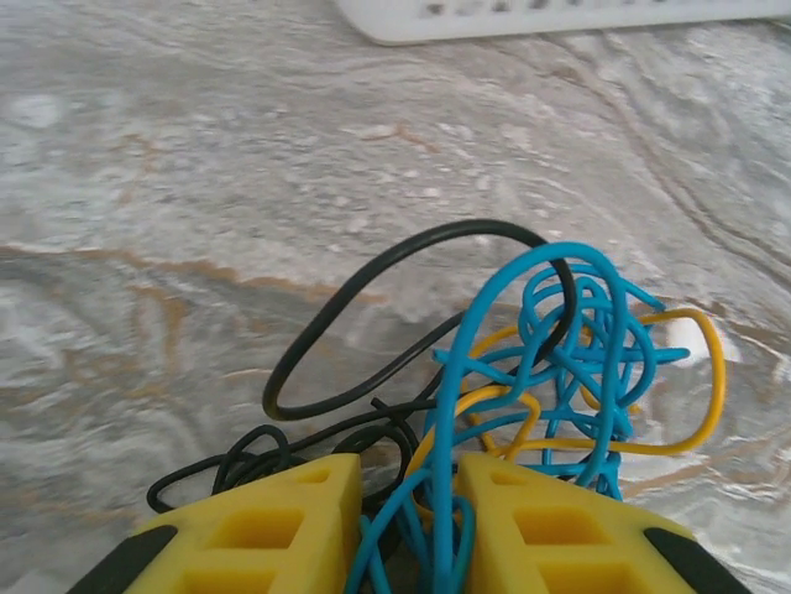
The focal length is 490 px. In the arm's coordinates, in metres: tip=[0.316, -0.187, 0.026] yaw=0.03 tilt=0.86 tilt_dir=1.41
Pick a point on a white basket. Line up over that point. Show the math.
White basket: pixel (386, 21)
Where the gripper would land: (400, 482)
Error right in the picture ≈ -0.007 m
Error up in the picture ≈ 0.113 m
Picture right, in the arm's axes = (cos(yaw), sin(yaw)) = (cos(0.03), sin(0.03)) = (1.000, 0.030)
Picture up, in the arm's axes = (-sin(yaw), cos(yaw)) = (-0.030, 1.000)
Move = error right × picture right + error up × picture up = -0.007 × (1.000, 0.030) + 0.113 × (-0.030, 1.000) = (-0.010, 0.113) m
New position = tip + move = (0.316, -0.187) + (-0.010, 0.113) = (0.306, -0.074) m
Length of the move = √((-0.010)² + 0.113²) = 0.113 m
Lined up before the move (within 0.02 m)? 0.113 ≥ 0.02, so no
